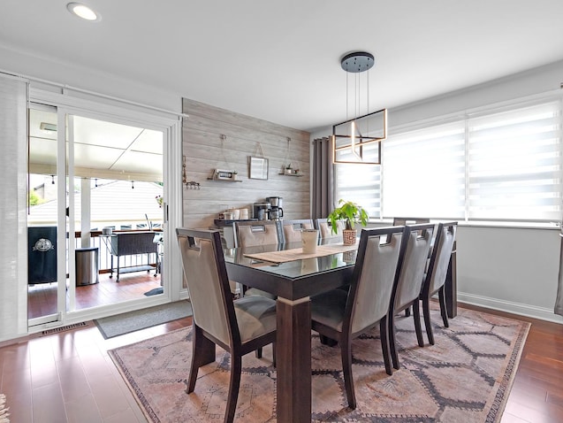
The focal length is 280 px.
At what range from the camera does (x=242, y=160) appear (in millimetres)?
4151

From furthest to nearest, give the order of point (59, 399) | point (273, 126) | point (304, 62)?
point (273, 126)
point (304, 62)
point (59, 399)

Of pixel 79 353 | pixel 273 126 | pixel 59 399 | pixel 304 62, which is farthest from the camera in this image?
pixel 273 126

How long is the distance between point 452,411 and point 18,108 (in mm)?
3849

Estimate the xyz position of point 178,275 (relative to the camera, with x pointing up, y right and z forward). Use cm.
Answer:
(-80, -128, 351)

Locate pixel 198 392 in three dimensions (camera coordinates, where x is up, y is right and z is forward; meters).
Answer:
(-1.08, -0.50, 1.69)

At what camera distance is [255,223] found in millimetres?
3070

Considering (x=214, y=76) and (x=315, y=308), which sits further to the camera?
(x=214, y=76)

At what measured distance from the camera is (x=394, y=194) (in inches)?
161

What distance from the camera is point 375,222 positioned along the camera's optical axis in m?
4.24

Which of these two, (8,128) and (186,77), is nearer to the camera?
(8,128)

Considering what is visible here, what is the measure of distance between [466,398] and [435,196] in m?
2.58

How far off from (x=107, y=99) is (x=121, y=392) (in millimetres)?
2722

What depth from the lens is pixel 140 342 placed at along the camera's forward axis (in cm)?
237

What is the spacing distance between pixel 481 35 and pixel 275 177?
9.89 feet

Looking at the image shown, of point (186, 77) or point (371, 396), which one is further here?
point (186, 77)

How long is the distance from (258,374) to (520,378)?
1.69m

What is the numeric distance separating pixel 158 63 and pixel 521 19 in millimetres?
3016

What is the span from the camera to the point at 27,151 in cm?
248

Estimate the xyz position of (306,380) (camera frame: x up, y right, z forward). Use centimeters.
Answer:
(-79, 12, 133)

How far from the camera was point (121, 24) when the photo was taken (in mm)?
2135

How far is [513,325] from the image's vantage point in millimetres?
2668

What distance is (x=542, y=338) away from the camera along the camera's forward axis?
2398mm
